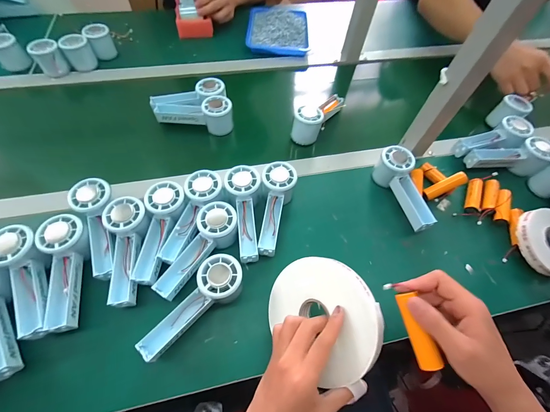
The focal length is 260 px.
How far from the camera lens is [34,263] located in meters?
0.353

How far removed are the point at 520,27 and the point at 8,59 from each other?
947 mm

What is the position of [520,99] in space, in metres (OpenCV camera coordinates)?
(0.527, -0.229, 0.553)

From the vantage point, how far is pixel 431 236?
1.425 feet

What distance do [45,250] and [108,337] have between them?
156 mm

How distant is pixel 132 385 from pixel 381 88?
1.159 metres

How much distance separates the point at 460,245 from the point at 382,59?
53.2 centimetres

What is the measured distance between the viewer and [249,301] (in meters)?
0.392

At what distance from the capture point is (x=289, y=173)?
0.423 m

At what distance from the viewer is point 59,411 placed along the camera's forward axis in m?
0.352

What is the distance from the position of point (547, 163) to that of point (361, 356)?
528mm

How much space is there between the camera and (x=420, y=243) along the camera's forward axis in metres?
0.431

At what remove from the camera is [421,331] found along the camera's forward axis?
252 millimetres

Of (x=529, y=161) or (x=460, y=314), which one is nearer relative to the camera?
(x=460, y=314)

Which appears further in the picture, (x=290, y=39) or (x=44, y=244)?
(x=290, y=39)

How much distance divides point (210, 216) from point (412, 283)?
0.268 m

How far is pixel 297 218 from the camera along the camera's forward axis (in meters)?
0.446

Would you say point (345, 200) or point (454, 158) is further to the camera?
point (454, 158)

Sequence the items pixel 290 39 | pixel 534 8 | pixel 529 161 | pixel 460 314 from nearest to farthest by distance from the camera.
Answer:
pixel 460 314 → pixel 534 8 → pixel 529 161 → pixel 290 39

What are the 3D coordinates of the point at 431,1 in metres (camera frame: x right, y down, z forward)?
(0.421, -0.553, 0.694)

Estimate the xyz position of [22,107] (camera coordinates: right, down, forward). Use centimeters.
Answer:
(-67.4, -26.4, 68.7)

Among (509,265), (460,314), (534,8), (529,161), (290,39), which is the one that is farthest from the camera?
(290,39)

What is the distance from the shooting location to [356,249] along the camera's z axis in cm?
42.7
